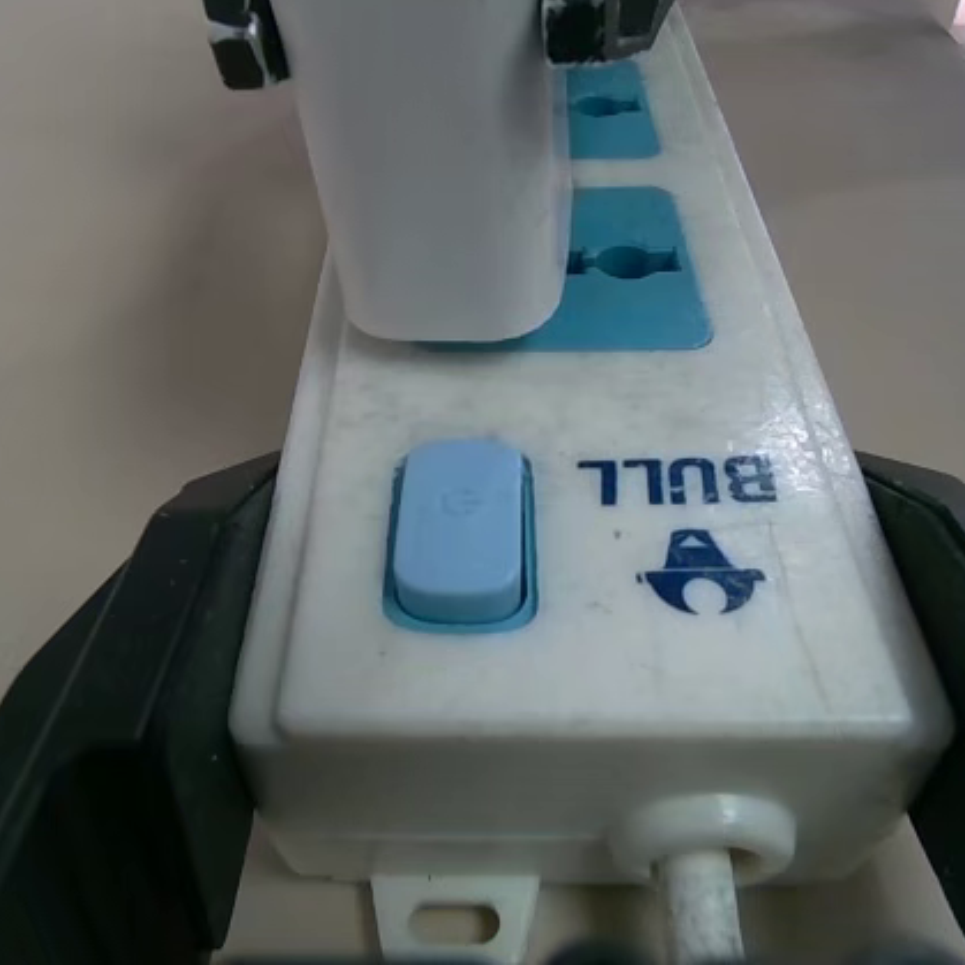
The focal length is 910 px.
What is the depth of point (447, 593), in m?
0.073
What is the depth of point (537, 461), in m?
0.088
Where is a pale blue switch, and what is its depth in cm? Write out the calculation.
Position in the image: (457, 567)
Edges: (394, 532), (523, 532)
Size in the image = 523 - 394 = 129 px
True size: about 1.1 cm
Distance = focal length * true size / size in the image = 910 * 1.1 / 129 = 7.8 cm
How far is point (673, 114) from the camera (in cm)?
14.2
